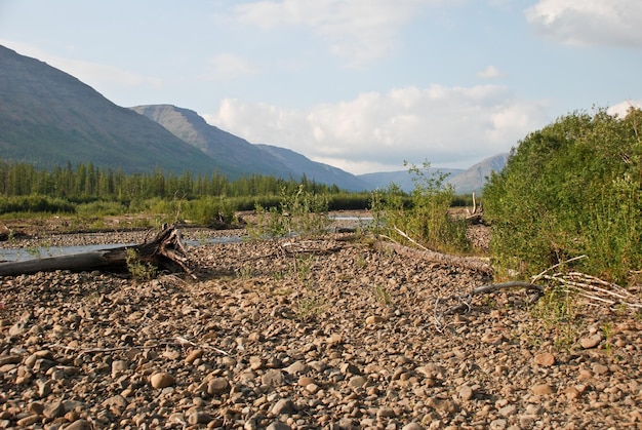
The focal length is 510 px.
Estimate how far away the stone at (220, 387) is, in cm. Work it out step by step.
Edge pixels: (207, 386), (230, 386)
Real size ≈ 26.8 cm
Size in the image = 230 - 207 = 23 px
Distance from the camera = focal length · real size / size in the image = 510 · 26.8 / 23 = 594.3 cm
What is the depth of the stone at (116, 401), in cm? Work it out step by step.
Edge pixels: (102, 403), (127, 403)
Real size ≈ 28.2 cm
Size in the image = 127 - 102 = 25 px
Distance from the camera = focal length · real size / size in the image = 510 · 28.2 / 25 = 575.3 cm
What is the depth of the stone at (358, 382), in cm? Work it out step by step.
Edge pixels: (348, 382), (367, 382)
Real size ≈ 22.1 cm
Size in the image = 367 - 348 = 19 px
Distance from the camera = focal length · real size / size in the image = 510 · 22.1 / 19 = 593.2 cm
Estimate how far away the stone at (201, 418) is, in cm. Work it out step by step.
Edge pixels: (187, 419), (212, 418)
Real size ≈ 24.8 cm
Size in the image = √((212 - 187)² + (419 - 418)²) = 25 px
Distance from the camera = focal length · real size / size in the image = 510 · 24.8 / 25 = 505.9 cm
